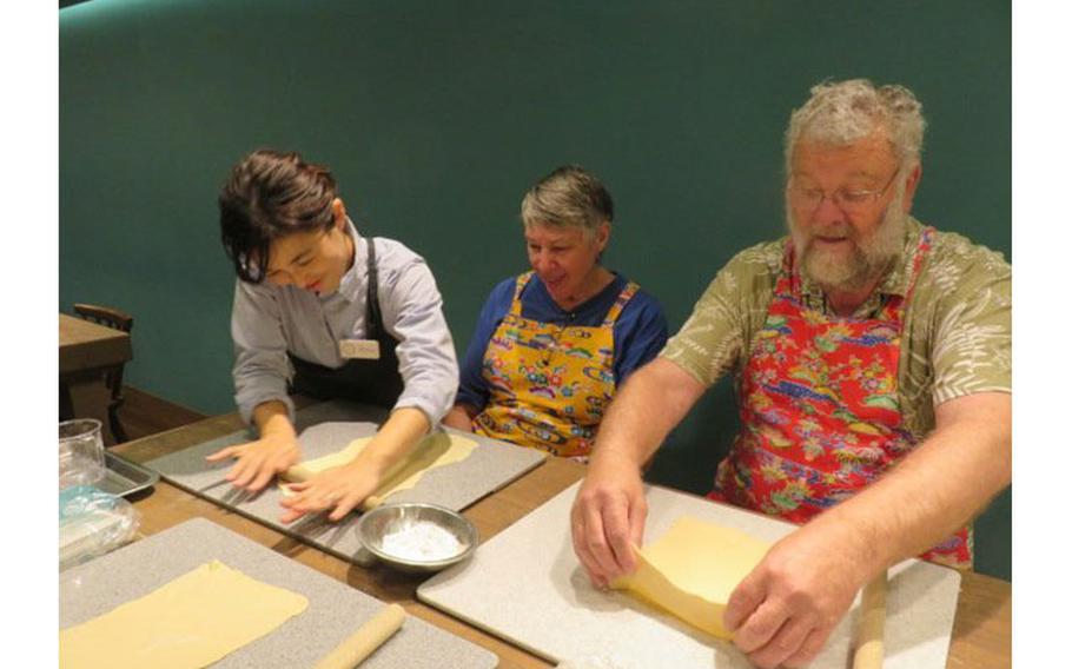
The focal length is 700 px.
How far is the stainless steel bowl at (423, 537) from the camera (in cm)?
100.0
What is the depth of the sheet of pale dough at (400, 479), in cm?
124.7
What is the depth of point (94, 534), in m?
0.972
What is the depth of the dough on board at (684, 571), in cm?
89.2
